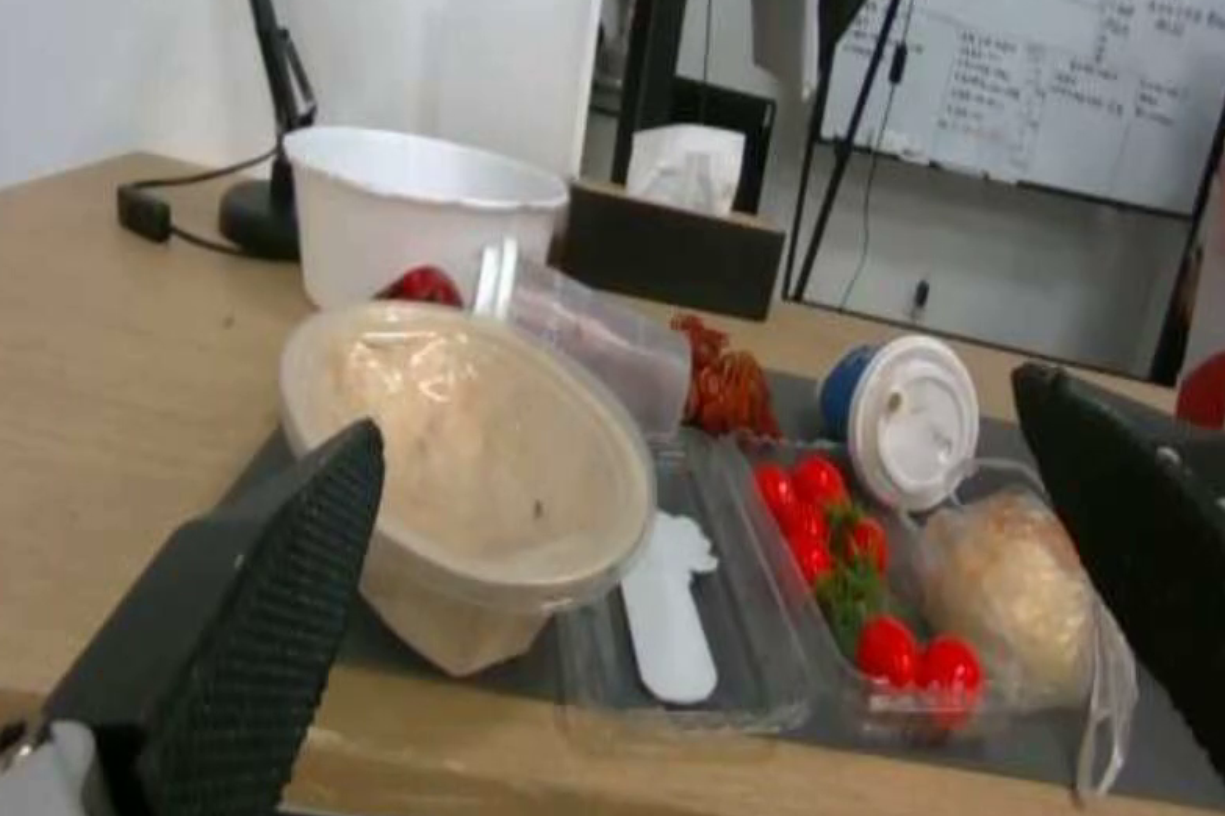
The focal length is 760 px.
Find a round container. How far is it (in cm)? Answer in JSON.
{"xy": [391, 204], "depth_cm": 49.2}
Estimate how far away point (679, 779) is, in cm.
27.1
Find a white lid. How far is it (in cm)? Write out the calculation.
Pixel: (912, 418)
Endpoints: (850, 423), (978, 423)
Apparent span = 978 - 850 = 128 px
Real span ≈ 8.1 cm
Distance from the camera = focal length × real span / apparent span = 760 × 8.1 / 128 = 48.1 cm
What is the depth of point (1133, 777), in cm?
31.4
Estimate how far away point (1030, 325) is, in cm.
311.2
